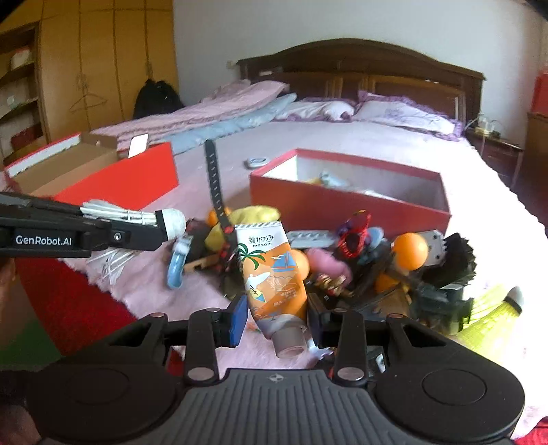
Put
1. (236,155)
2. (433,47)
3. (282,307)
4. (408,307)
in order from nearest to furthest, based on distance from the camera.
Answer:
(282,307) → (408,307) → (236,155) → (433,47)

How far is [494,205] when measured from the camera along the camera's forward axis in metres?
0.458

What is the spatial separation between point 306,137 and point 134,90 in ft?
6.847

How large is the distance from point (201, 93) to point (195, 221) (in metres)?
2.600

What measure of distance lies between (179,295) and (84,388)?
25.9 centimetres

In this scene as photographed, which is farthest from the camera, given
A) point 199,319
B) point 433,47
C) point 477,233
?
point 433,47

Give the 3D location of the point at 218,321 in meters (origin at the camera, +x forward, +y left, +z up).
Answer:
(0.097, 0.023, -0.033)

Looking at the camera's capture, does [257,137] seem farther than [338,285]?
Yes

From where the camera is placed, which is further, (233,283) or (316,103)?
(316,103)

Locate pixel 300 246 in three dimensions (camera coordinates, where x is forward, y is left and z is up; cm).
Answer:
(27.7, -2.6, -0.8)

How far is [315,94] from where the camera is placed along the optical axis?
69.14 inches

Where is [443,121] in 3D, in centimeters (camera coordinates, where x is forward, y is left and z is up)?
(127.4, -108.8, 76.8)

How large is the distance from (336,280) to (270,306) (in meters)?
0.119

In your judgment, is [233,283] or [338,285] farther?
[233,283]

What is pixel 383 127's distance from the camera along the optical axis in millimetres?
1263

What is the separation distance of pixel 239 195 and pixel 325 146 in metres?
0.496

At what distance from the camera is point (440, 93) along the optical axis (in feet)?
4.339

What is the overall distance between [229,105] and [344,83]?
37.46 inches

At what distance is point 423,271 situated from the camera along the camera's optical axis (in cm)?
24.6

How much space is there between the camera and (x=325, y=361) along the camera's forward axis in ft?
0.652

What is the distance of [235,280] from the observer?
285mm

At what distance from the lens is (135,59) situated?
5.877ft

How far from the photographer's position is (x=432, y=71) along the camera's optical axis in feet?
4.301
